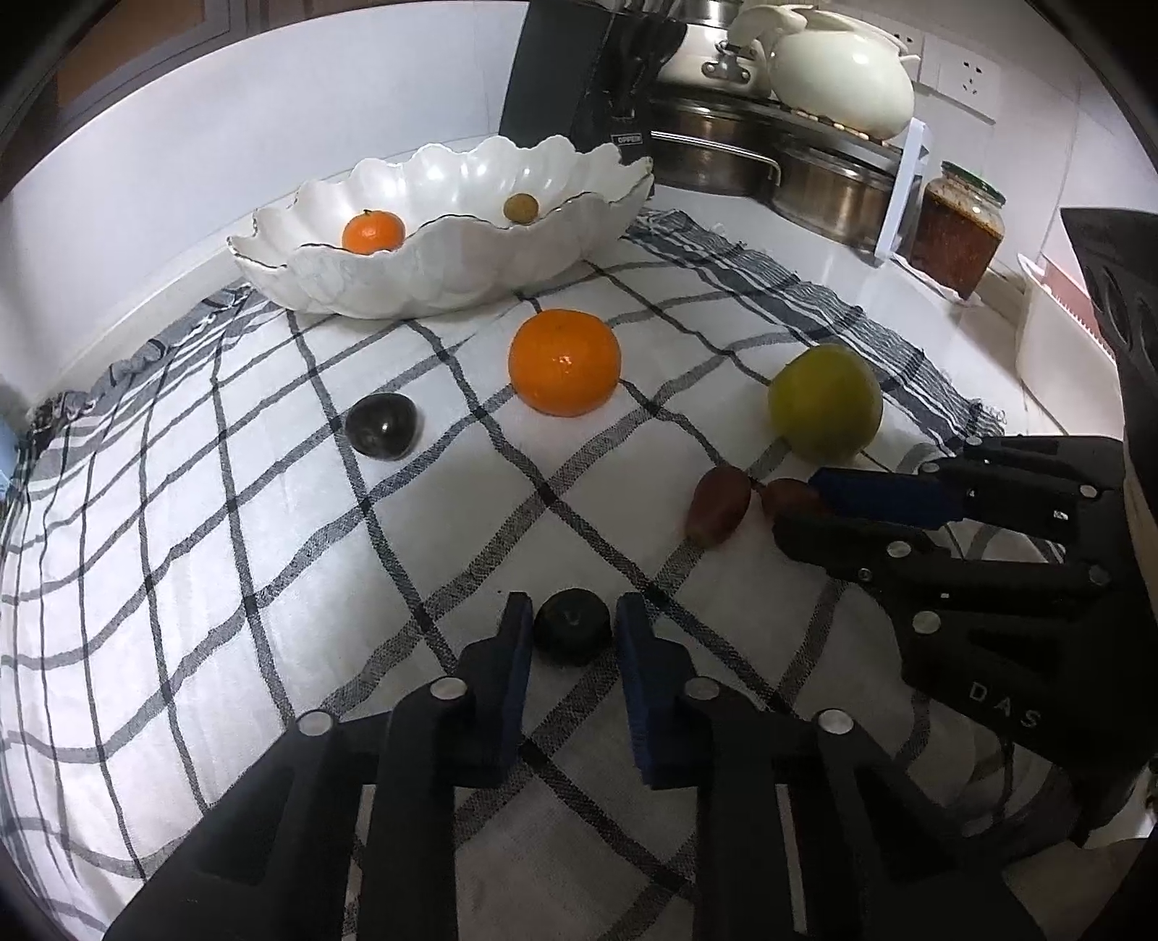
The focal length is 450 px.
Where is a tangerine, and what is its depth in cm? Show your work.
Position in the image: (564, 360)
Endpoints: (509, 356), (620, 369)
Apparent span = sqrt((620 - 509)^2 + (369 - 356)^2) = 112 px
Actual span: about 4.3 cm
Depth = focal length * actual span / apparent span = 450 * 4.3 / 112 = 17.3 cm
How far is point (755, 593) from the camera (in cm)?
13.3
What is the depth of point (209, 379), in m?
0.21
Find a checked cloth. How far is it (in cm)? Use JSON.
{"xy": [210, 573], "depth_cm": 13.1}
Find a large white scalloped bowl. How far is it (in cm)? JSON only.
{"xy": [460, 256], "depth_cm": 16.8}
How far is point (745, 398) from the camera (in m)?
0.19
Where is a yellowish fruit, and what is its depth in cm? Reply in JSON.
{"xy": [826, 403], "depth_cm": 14.0}
